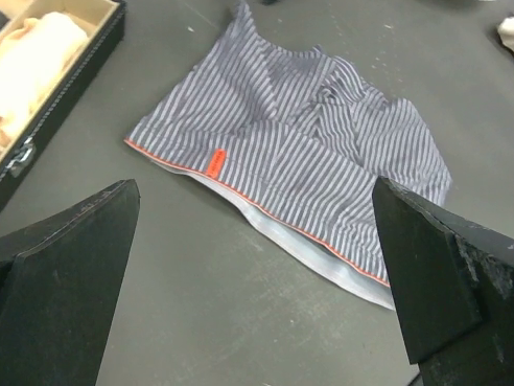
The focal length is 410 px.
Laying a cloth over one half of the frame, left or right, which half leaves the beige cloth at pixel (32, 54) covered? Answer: Left
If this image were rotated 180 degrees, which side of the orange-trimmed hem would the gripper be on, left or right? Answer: Left
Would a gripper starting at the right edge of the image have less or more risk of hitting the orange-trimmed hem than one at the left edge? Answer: Less
